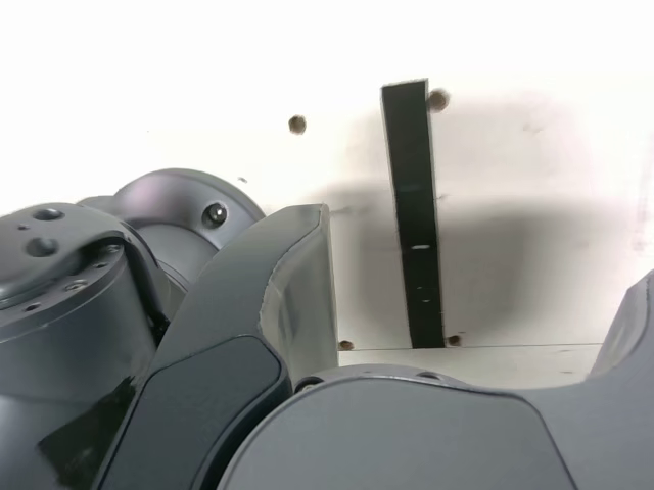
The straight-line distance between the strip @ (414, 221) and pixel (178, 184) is 12.0 cm.
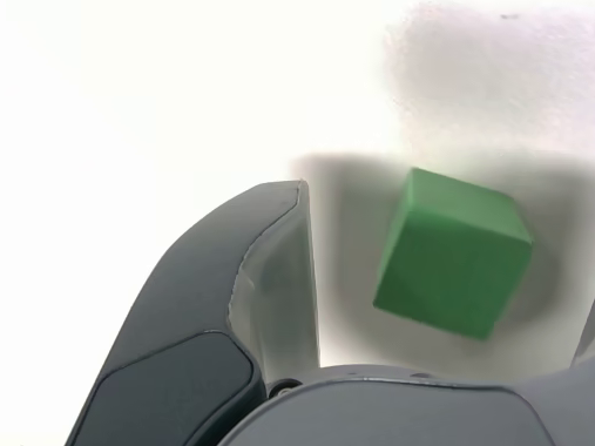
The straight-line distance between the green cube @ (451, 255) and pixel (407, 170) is 4.4 cm.
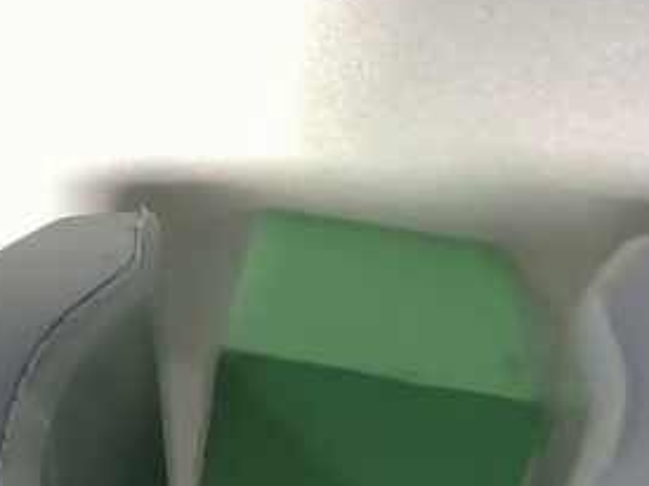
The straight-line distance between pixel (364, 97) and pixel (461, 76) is 1.3 cm.
